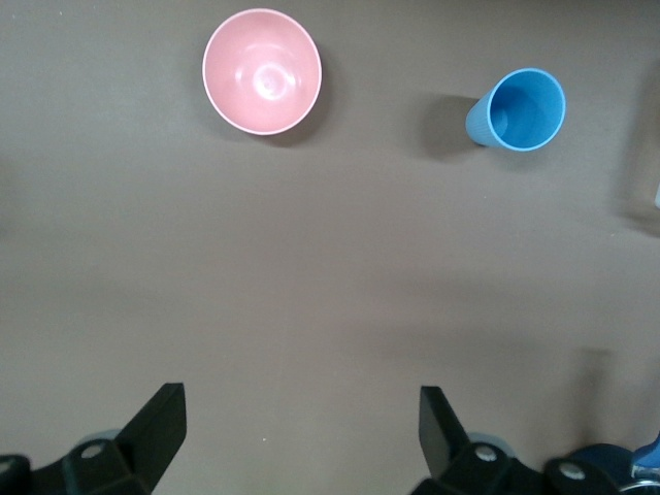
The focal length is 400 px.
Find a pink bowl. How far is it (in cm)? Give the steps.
Position in the image: (262, 61)
Endpoints: (218, 27), (306, 115)
Apparent size = √((306 − 218)² + (115 − 27)²) = 124 px
True size ≈ 13.8 cm
Depth = focal length × true size ÷ apparent size = 400 × 13.8 ÷ 124 = 44.5 cm
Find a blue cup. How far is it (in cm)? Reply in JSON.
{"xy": [519, 116], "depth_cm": 48.6}
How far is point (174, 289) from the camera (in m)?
0.55
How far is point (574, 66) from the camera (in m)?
0.50
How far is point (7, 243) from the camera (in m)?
0.54
